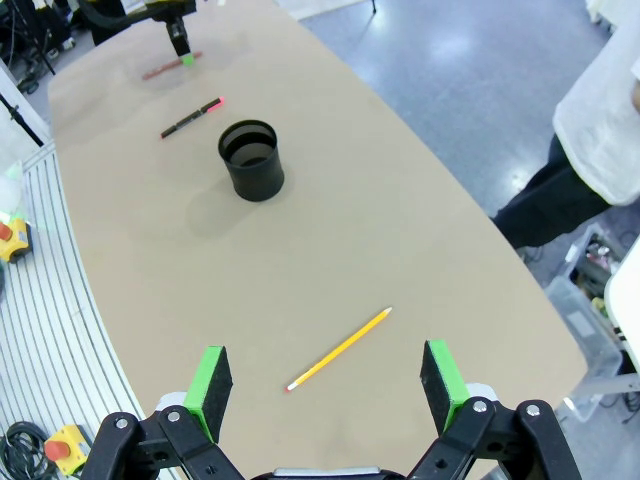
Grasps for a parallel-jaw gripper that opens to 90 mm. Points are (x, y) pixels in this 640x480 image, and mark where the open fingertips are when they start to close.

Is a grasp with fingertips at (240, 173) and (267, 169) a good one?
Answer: No

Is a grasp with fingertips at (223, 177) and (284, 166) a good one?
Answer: Yes

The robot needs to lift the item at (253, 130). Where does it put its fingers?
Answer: [[222, 167], [281, 149]]

